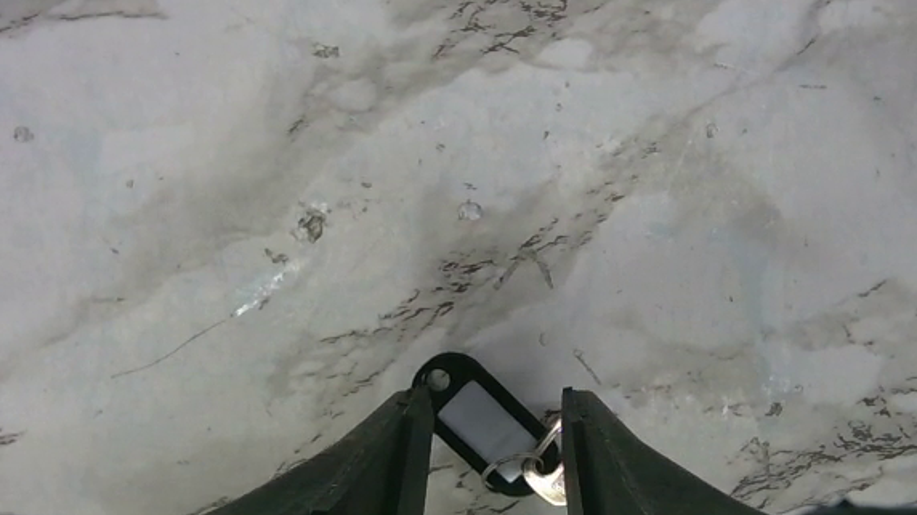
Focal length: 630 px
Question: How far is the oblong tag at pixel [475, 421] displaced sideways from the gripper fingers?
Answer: I'd say 0.6 cm left.

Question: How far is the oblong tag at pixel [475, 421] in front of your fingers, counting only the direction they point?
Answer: 1.1 cm or so.

